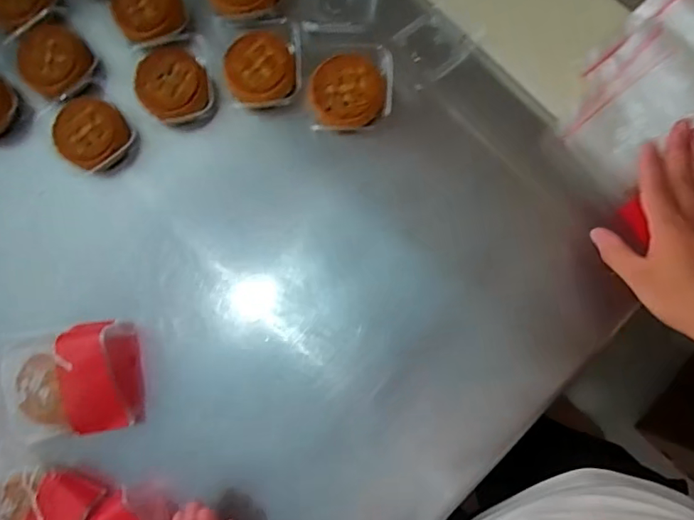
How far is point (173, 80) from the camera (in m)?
0.457
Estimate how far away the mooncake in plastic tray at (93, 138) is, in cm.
47.5
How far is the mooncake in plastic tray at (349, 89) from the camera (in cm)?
46.6
